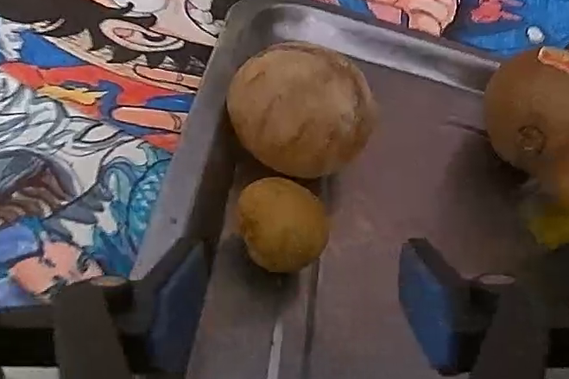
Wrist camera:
### how wide the little brown fruit at x=284, y=222 is? Round it. Answer in a sentence.
The little brown fruit at x=284, y=222 is approximately 3 centimetres in width.

### From where this photo was taken, how far away is the round tan fruit at x=301, y=108? Round it. Answer in a sentence.
In camera coordinates, the round tan fruit at x=301, y=108 has a depth of 21 centimetres.

### Camera distance of the little brown fruit at x=284, y=222? Round it. Answer in a sentence.
From the viewpoint of this photo, the little brown fruit at x=284, y=222 is 19 centimetres away.

